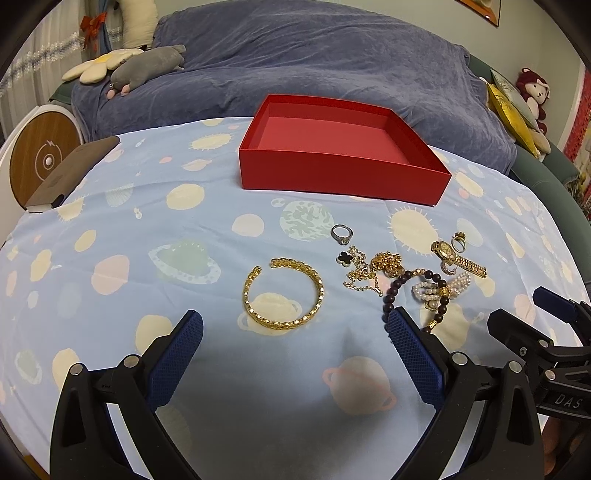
Query: Say the depth of the point at column 476, row 195. [centimeters] Leave out the unit.
Result: 29.4
Query: Estimate the camera's range to the point at column 388, row 197. [centimeters] Leave out the unit.
Result: 24.7
Query: Distance from camera to the point at column 377, row 301: does it exceed 20 centimeters?
Result: No.
Query: Which is more close to camera, the point at column 134, row 291 or the point at column 468, row 253?
Result: point at column 134, row 291
Query: Range to the point at column 309, row 152? [centimeters] Leave out the unit.
Result: 20.9
Query: At what distance from the camera does the point at column 312, row 252 appear? [centimeters] Leave out the unit.
Result: 19.3
Query: Please estimate how far the point at column 377, row 301 lies from the point at column 134, row 291. [centimeters] Leave out the unit.
Result: 19.7
